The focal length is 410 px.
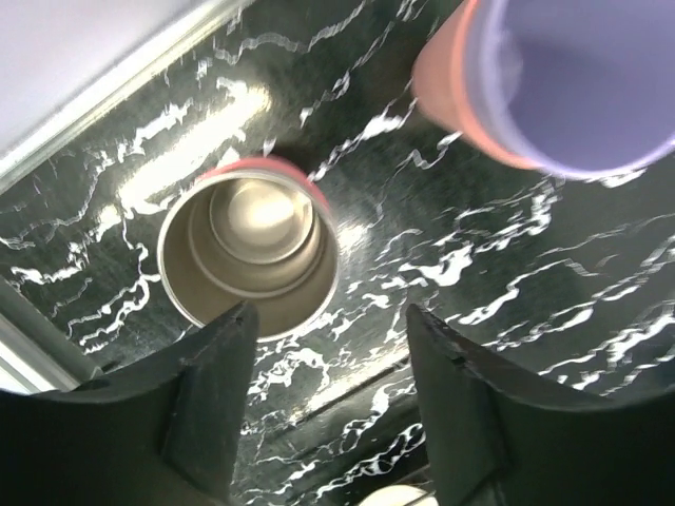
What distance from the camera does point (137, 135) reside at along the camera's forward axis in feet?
0.920

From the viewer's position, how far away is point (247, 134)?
28.5 cm

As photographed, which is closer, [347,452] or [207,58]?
[207,58]

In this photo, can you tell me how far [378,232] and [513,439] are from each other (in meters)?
0.259

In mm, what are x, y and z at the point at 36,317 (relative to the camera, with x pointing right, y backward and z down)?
(-241, -324, 49)

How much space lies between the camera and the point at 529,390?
0.234 feet

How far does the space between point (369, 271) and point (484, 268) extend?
0.308 ft

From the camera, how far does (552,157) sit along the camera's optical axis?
0.496 ft

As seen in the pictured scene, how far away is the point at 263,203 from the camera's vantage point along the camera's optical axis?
277 mm

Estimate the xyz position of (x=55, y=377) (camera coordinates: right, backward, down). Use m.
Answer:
(-0.239, -0.343, 0.102)

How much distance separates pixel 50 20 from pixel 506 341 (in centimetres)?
40.1

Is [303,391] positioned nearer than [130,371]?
No

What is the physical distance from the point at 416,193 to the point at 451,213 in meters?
0.033

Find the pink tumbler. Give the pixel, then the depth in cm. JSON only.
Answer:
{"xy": [249, 249], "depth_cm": 28.0}

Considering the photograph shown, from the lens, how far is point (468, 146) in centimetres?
29.8

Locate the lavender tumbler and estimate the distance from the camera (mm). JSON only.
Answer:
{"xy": [559, 74], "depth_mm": 210}

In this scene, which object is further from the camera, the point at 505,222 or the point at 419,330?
the point at 505,222

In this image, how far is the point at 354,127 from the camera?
28.8 centimetres

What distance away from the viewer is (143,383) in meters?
0.072
